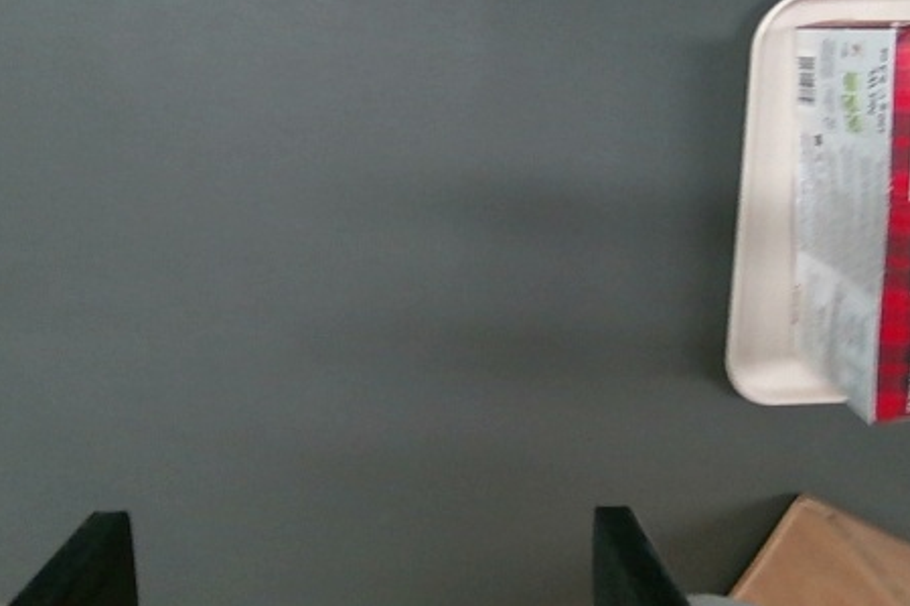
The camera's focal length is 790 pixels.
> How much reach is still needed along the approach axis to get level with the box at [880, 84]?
24.3 cm
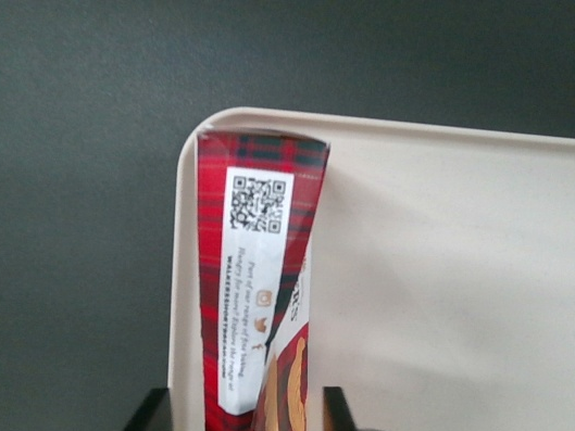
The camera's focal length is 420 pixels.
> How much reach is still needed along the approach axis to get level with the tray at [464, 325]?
7.6 cm
